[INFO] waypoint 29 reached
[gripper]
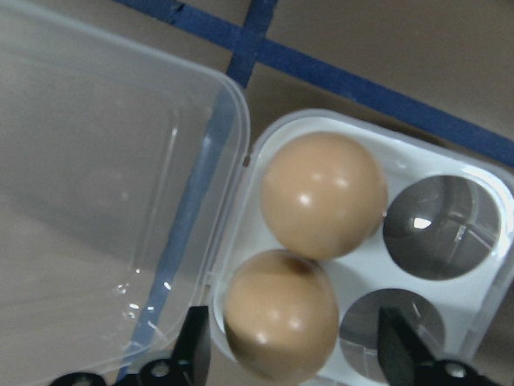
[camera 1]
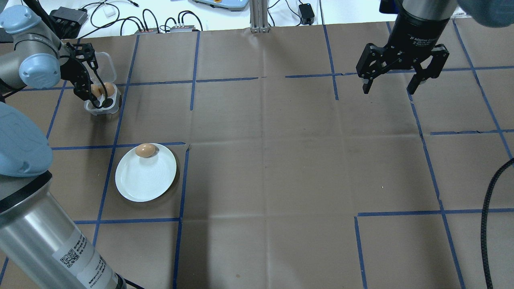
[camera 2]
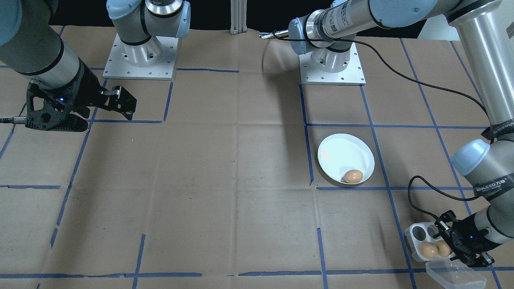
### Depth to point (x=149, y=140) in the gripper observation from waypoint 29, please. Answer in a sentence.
By my estimate, point (x=149, y=140) in the gripper observation from waypoint 29 is 17.5 cm from the camera.

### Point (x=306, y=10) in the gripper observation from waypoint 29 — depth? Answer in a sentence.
The distance between the camera and point (x=306, y=10) in the gripper observation from waypoint 29 comes out to 16.1 cm.

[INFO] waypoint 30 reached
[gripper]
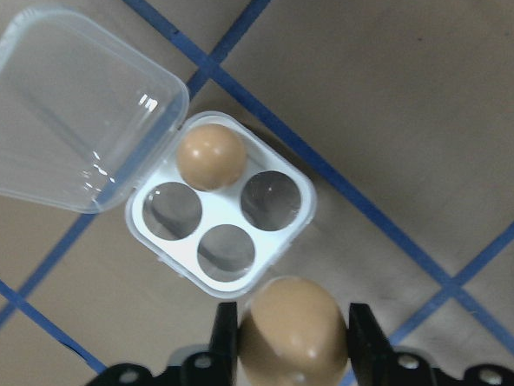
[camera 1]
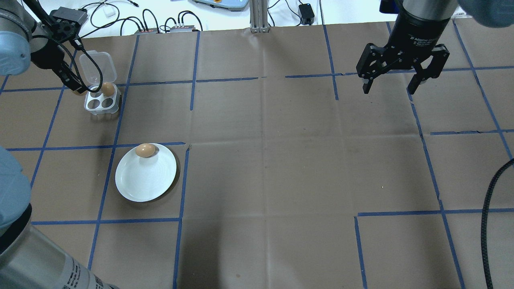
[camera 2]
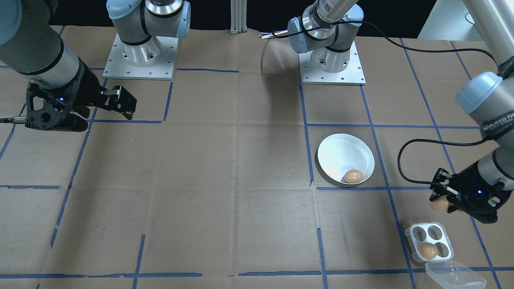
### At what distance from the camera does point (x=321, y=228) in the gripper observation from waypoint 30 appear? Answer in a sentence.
Point (x=321, y=228) in the gripper observation from waypoint 30 lies at roughly 29.2 cm from the camera.

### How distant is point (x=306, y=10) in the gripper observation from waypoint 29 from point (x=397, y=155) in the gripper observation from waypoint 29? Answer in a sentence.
The distance separating point (x=397, y=155) in the gripper observation from waypoint 29 and point (x=306, y=10) in the gripper observation from waypoint 29 is roughly 6.9 cm.

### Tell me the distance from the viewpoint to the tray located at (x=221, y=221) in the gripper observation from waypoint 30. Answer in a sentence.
The distance from the camera to the tray located at (x=221, y=221) in the gripper observation from waypoint 30 is 26.6 cm.

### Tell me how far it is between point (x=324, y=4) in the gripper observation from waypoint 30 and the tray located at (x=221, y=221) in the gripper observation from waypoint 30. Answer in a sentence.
In the real scene, point (x=324, y=4) in the gripper observation from waypoint 30 and the tray located at (x=221, y=221) in the gripper observation from waypoint 30 are separated by 15.6 cm, point to point.

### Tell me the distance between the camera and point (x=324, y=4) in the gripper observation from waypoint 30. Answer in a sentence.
Along the camera's viewing axis, point (x=324, y=4) in the gripper observation from waypoint 30 is 26.3 cm out.

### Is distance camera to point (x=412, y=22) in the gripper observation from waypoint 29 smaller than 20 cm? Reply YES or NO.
YES

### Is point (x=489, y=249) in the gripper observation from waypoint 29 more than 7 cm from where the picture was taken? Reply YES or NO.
YES

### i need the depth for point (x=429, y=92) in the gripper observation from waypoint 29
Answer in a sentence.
The range from the camera to point (x=429, y=92) in the gripper observation from waypoint 29 is 16.4 cm.

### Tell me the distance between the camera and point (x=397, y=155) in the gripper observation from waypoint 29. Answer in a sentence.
The distance from the camera to point (x=397, y=155) in the gripper observation from waypoint 29 is 14.1 cm.

